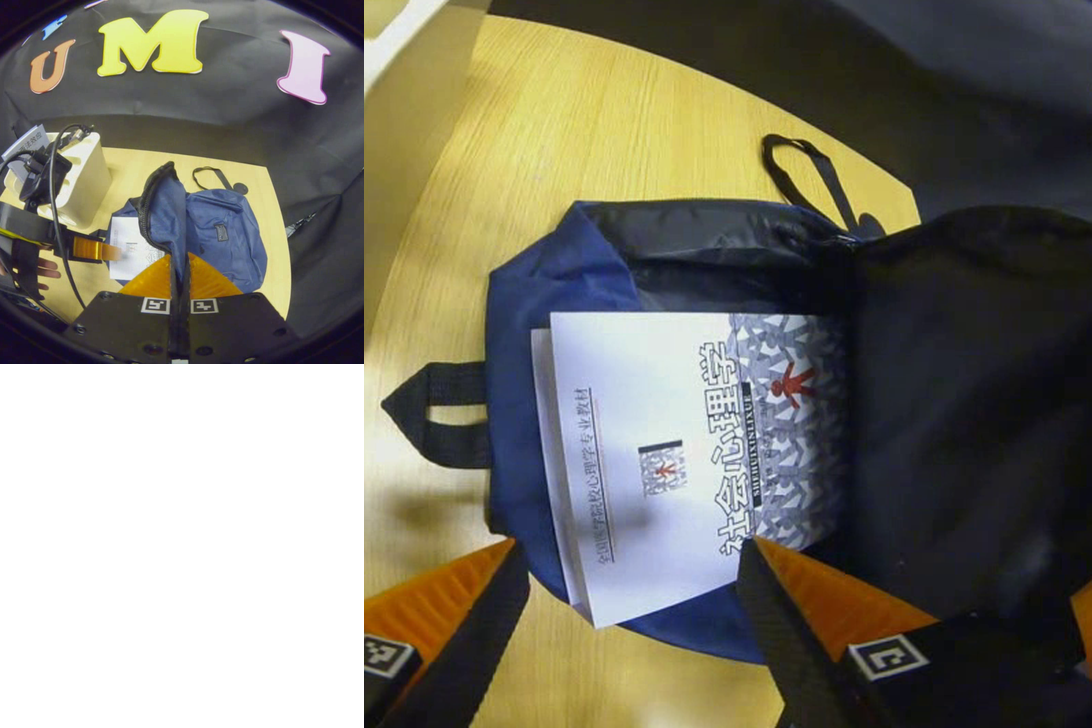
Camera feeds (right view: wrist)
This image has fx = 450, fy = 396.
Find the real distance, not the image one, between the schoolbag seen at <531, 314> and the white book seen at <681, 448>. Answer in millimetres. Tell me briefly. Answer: Around 111 mm.
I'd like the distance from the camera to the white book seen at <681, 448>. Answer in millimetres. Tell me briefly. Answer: Depth: 203 mm.
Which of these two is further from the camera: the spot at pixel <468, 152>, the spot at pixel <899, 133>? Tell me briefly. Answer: The spot at pixel <899, 133>, by depth.
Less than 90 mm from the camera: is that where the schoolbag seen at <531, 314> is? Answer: No
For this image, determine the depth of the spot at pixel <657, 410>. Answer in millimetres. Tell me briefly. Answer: Estimated at 198 mm.
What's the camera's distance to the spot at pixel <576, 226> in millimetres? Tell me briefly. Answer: Approximately 225 mm.
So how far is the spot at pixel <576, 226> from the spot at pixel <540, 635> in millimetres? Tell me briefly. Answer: About 287 mm, straight-line.
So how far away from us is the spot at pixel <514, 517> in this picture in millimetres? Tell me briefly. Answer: About 187 mm.
